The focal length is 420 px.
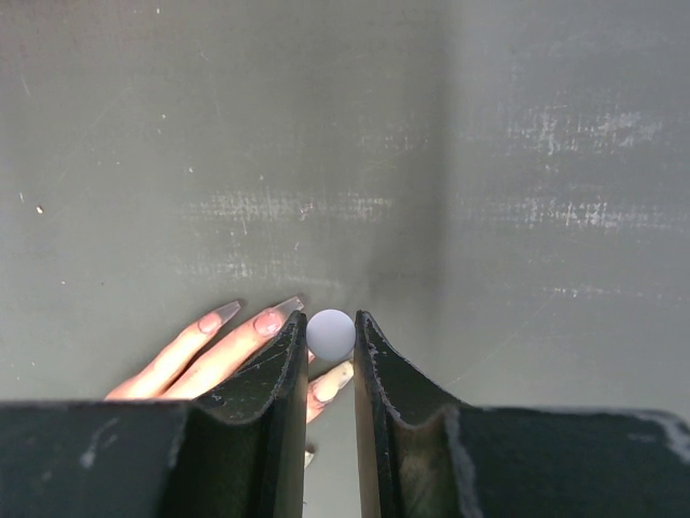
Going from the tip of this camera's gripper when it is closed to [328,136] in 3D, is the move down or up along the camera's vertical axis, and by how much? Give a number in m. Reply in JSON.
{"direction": "up", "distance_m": 0.067}

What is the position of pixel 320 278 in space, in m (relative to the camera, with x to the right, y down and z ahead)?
(-0.010, 0.007, 0.177)

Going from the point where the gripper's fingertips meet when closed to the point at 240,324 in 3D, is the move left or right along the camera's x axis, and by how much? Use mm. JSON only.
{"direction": "left", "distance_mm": 44}

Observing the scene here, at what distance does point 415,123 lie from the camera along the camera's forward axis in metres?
0.147

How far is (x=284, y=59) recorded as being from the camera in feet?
0.500

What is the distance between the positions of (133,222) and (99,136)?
0.040 meters

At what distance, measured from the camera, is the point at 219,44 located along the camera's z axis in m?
0.157

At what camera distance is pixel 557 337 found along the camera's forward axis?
158 millimetres

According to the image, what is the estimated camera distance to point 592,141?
0.441 ft

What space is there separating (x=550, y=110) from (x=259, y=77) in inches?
4.03

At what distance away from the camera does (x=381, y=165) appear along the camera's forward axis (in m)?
0.155

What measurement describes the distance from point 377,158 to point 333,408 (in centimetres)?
11.6

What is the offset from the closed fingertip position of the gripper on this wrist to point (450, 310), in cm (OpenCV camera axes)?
(4.5, -0.1, 1.7)

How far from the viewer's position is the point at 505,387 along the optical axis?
0.170 m

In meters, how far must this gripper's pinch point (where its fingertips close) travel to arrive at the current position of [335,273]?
0.030

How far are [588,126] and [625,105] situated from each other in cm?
1.1

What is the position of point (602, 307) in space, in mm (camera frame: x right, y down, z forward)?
(92, 16, 150)

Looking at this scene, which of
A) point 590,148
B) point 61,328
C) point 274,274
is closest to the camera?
point 590,148

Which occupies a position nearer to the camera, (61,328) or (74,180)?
(74,180)

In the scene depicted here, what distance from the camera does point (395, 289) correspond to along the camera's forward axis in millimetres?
169

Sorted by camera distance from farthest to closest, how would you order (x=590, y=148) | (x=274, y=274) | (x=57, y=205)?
(x=57, y=205)
(x=274, y=274)
(x=590, y=148)

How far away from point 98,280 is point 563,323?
213 mm

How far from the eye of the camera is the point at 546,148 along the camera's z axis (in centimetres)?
13.8

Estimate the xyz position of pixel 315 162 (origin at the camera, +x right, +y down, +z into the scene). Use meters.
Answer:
(-0.011, -0.038, 0.161)

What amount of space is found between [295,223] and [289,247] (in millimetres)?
11

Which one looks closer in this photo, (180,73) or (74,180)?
(180,73)

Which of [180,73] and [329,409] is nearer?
[180,73]
